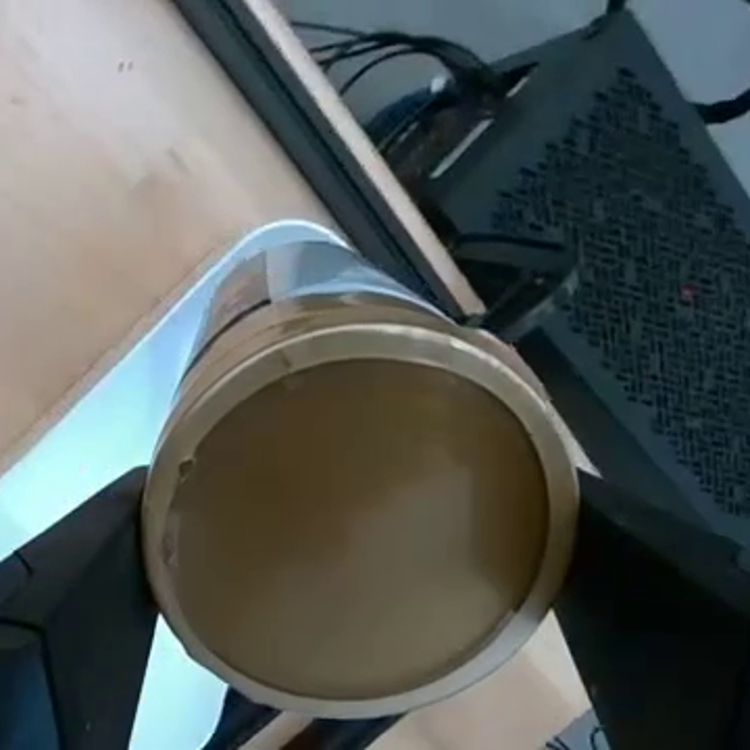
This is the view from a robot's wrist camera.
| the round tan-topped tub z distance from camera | 0.09 metres. |
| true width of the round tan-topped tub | 0.06 metres. |
